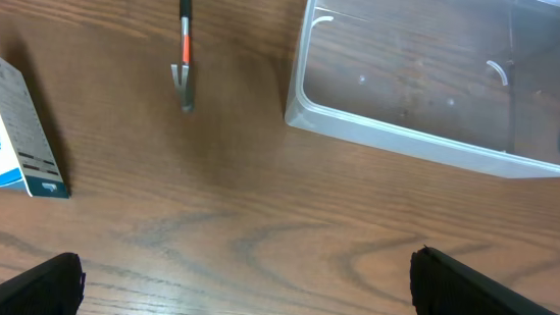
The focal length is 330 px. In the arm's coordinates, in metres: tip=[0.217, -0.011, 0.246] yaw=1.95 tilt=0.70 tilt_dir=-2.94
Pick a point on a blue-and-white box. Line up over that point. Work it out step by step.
Blue-and-white box: pixel (24, 170)
Going straight down, the gripper lands at: (211, 235)
Gap right in the picture ≈ -0.154 m
Gap up in the picture ≈ 0.051 m
Picture right, in the arm's axes = (cos(yaw), sin(yaw)) = (cos(1.95), sin(1.95)) = (-0.370, 0.929)
Picture up, in the arm's axes = (-sin(yaw), cos(yaw)) = (-0.929, -0.370)
Move = gap right × picture right + gap up × picture up = -0.154 × (-0.370, 0.929) + 0.051 × (-0.929, -0.370) = (0.010, -0.162) m
Goal = tip + move = (0.217, -0.011) + (0.010, -0.162) = (0.227, -0.173) m
Distance to move = √(0.010² + (-0.162)²) = 0.162 m
Lined up to begin with (within 0.02 m)? 0.162 ≥ 0.02, so no
